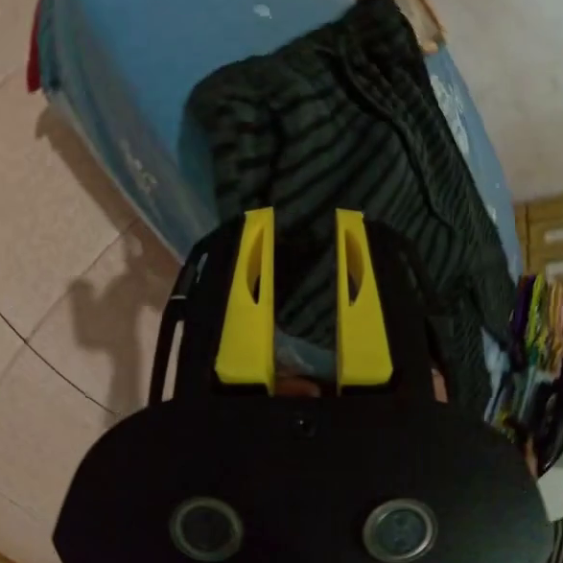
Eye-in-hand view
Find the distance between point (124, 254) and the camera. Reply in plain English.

Relative to the camera, point (124, 254) sits at a depth of 79.8 centimeters.

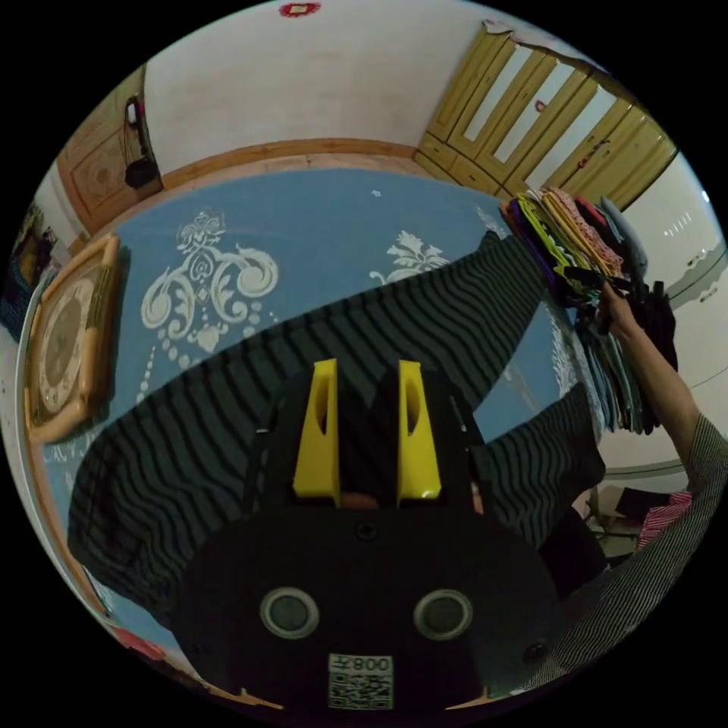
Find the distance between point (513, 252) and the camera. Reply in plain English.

Relative to the camera, point (513, 252) sits at a depth of 47.7 centimeters.

